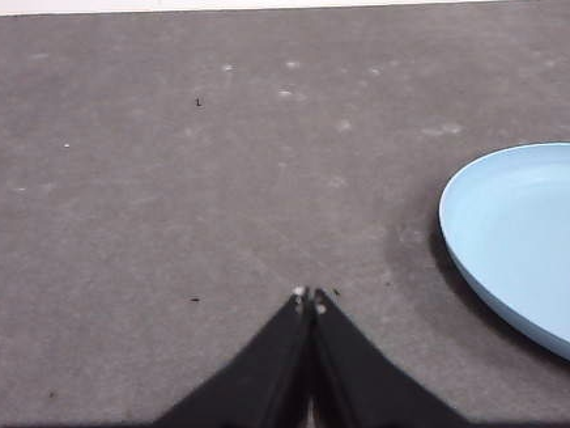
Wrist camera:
Distance of point x=88, y=280 from the lens (cm)?
32.3 cm
Need depth of point x=137, y=208 from the camera. (Unit: cm)
37.9 cm
Point x=475, y=246 is how far from the camera (cm)?
33.5 cm
From this vantage point, how far off is point x=275, y=176 (cm)?
41.2 cm
Depth of point x=281, y=127 from the viewer (cm)?
47.4 cm
Report the depth value at point x=9, y=24. (Unit: cm)
68.7 cm
how far is it point x=281, y=127 to point x=137, y=208
(Unit: cm)
14.7 cm
I want to know how far point x=143, y=191 is from the camera. (Unit: cm)
39.6 cm
